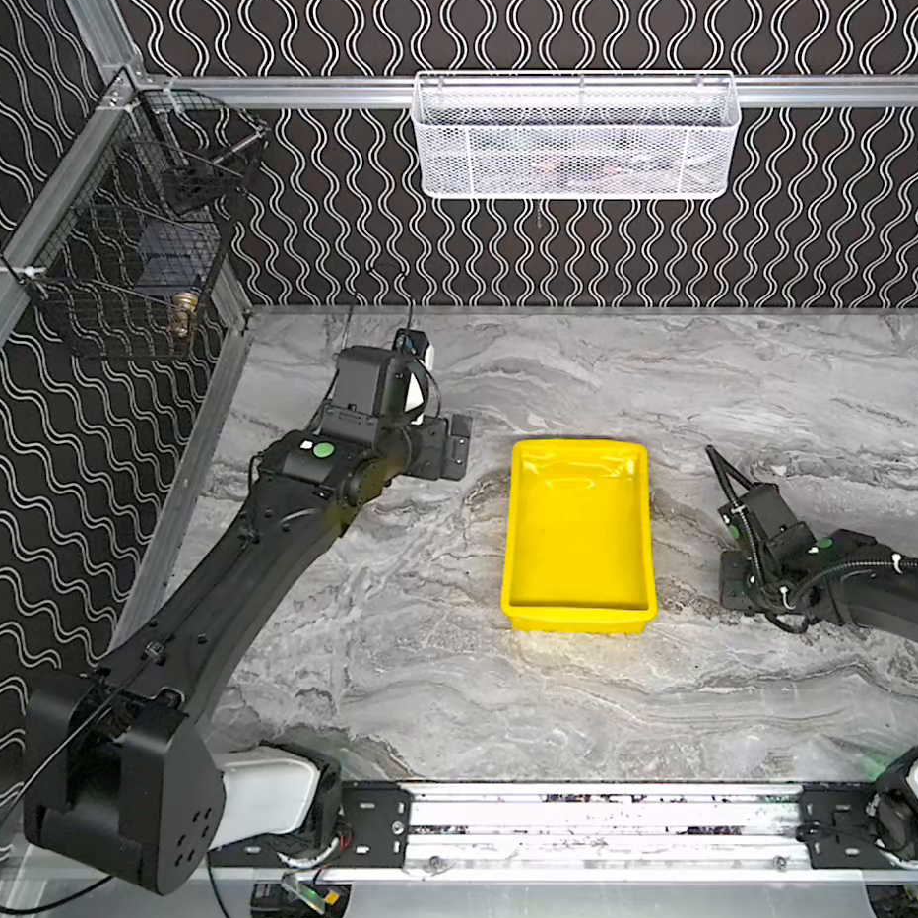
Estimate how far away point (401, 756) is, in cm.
80.7
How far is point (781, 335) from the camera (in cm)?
120.0
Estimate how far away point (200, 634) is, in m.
0.452
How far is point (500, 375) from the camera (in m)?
1.146
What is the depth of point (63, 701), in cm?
41.0
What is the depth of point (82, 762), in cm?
44.5
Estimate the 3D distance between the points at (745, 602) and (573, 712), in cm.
23.2
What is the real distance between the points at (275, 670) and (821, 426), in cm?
80.8
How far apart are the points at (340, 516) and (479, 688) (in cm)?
39.3
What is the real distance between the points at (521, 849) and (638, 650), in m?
0.244
